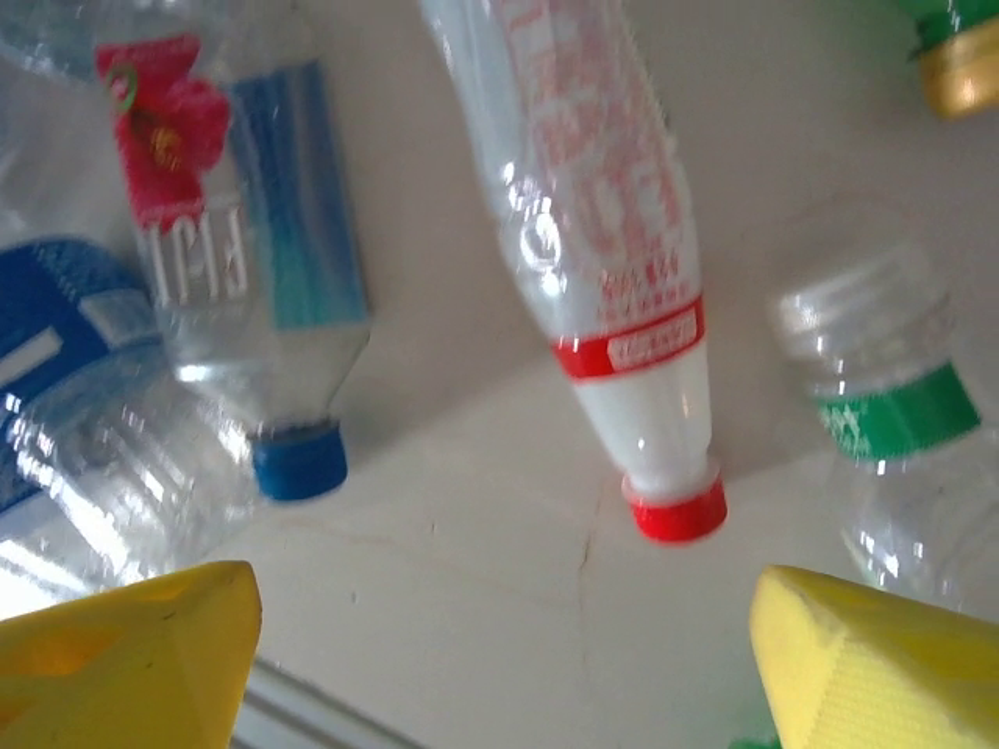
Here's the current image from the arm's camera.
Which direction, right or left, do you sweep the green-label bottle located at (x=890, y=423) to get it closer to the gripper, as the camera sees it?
left

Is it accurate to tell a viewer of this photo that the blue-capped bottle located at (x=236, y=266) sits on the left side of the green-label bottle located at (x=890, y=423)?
yes

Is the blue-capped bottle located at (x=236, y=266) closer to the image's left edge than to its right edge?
yes

